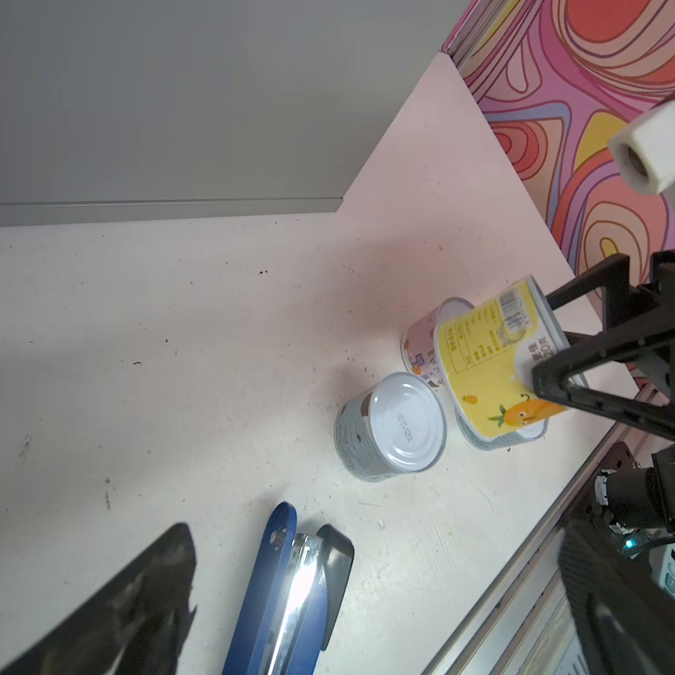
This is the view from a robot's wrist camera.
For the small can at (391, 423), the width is 9 centimeters.
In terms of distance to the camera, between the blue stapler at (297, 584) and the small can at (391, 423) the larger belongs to the small can.
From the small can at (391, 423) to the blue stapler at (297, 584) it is 12 centimeters.
